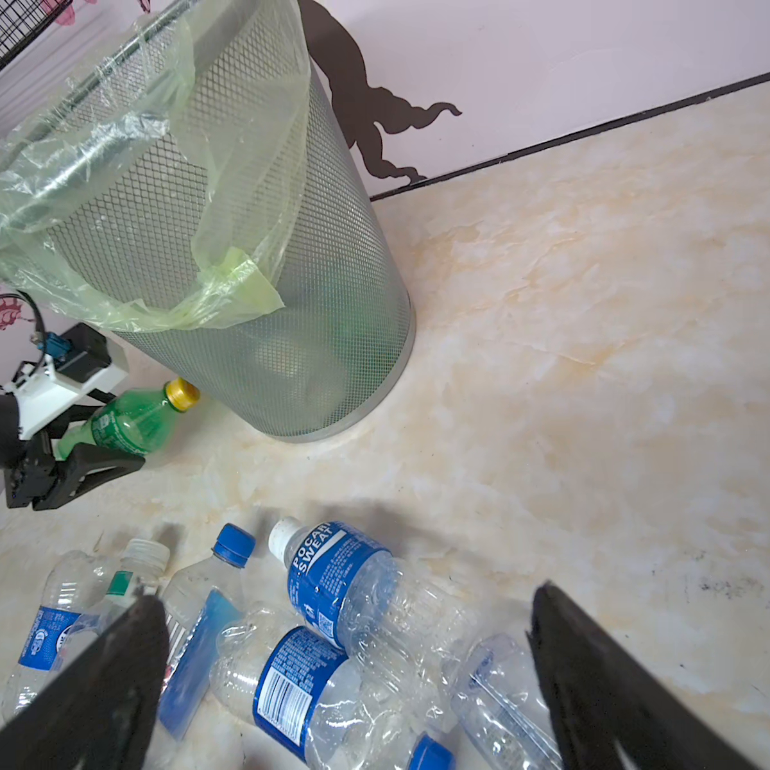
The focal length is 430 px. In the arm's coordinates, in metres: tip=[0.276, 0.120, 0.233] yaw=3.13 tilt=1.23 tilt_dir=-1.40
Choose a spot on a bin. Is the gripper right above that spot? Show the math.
Bin: at (290, 297)
Going straight down, the gripper lands at: (511, 698)
Offset right in the image ≈ -0.068 m
Offset up in the image ≈ 0.197 m
Image right, in the arm's axes = (cos(yaw), sin(yaw)) = (cos(3.13), sin(3.13)) = (-1.000, 0.012)
Image up, in the arm's axes = (-sin(yaw), cos(yaw)) = (-0.012, -1.000)
Move = offset right × image right + offset up × image up = -0.068 × (-1.000, 0.012) + 0.197 × (-0.012, -1.000) = (0.066, -0.198) m
Target = tip + move = (0.276, 0.120) + (0.066, -0.198) = (0.342, -0.078) m
Distance to move = √(0.066² + (-0.198)²) = 0.209 m
Lined up (within 0.02 m)? 0.209 ≥ 0.02, so no
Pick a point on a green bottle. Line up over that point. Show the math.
Green bottle: at (133, 424)
Going straight down, the gripper lands at: (511, 698)
Offset right in the image ≈ -0.284 m
Offset up in the image ≈ 0.208 m
Image right, in the arm's axes = (cos(yaw), sin(yaw)) = (cos(3.13), sin(3.13)) = (-1.000, 0.012)
Image up, in the arm's axes = (-sin(yaw), cos(yaw)) = (-0.012, -1.000)
Move = offset right × image right + offset up × image up = -0.284 × (-1.000, 0.012) + 0.208 × (-0.012, -1.000) = (0.282, -0.211) m
Target = tip + move = (0.276, 0.120) + (0.282, -0.211) = (0.558, -0.091) m
Distance to move = √(0.282² + (-0.211)²) = 0.352 m
Lined up to begin with (within 0.02 m)? 0.352 ≥ 0.02, so no
